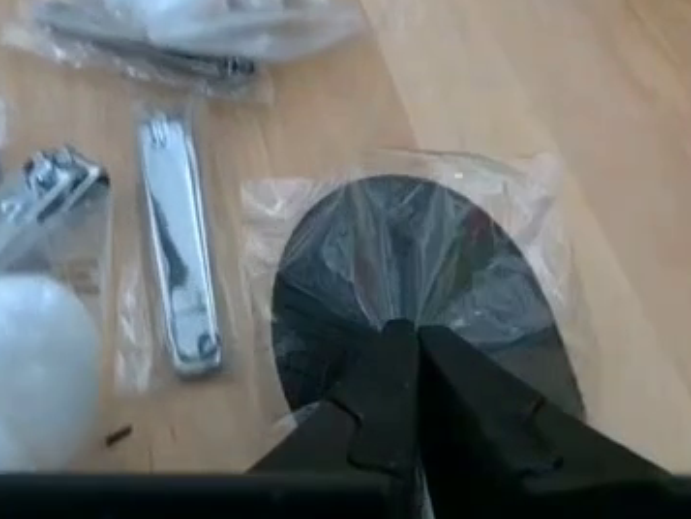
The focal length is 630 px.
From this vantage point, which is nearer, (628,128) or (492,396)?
(492,396)

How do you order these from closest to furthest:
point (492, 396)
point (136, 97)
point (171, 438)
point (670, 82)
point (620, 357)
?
point (492, 396), point (171, 438), point (620, 357), point (136, 97), point (670, 82)

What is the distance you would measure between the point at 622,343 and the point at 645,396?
1.5cm

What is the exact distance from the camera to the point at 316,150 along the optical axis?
191 mm

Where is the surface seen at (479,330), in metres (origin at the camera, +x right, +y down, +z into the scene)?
(0.024, 0.013, 0.115)

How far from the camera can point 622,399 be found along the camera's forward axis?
15.8 centimetres

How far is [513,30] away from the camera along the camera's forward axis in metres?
0.234

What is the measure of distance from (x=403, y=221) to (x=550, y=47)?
0.146m

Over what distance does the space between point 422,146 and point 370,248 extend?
8.6 centimetres

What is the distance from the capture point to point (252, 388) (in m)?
0.149

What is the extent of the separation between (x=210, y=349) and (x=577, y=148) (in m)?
0.135

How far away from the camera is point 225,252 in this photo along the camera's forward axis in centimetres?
16.8

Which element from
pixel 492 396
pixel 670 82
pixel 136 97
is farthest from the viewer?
pixel 670 82

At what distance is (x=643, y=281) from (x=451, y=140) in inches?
2.80

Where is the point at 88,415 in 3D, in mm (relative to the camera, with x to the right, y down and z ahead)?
(-47, 28, 114)

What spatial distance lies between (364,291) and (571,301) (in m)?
0.080

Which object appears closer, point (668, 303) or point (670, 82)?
point (668, 303)

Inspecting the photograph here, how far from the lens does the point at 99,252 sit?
16.4 cm

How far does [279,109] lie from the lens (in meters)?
0.198

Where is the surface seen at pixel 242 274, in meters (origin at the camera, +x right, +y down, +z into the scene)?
(-0.027, 0.004, 0.165)

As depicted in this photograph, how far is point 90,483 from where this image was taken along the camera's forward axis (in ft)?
0.115

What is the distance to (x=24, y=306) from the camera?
11.1 centimetres

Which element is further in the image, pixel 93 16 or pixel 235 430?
pixel 93 16
